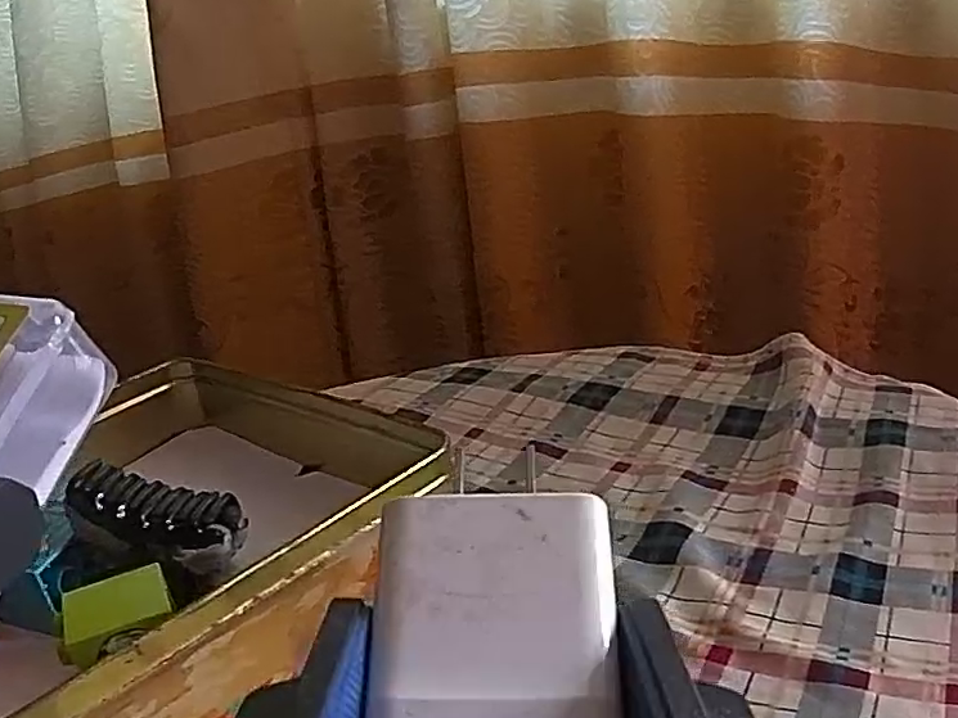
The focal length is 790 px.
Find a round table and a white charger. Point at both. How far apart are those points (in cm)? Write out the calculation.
Round table: pixel (931, 561), depth ~ 26.9 cm
White charger: pixel (497, 639), depth ~ 11.0 cm
Offset across the image ~ 17.2 cm
Depth offset = 26.9 - 11.0 = 15.9 cm
Distance = sqrt(offset across the image**2 + depth offset**2) = sqrt(17.2**2 + 15.9**2) = 23.4 cm
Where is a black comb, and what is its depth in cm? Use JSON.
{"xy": [153, 516], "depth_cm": 26.4}
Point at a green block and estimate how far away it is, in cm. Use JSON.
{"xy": [115, 613], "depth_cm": 23.0}
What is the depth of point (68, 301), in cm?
104.4
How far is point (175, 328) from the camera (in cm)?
95.3
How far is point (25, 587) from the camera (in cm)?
25.7
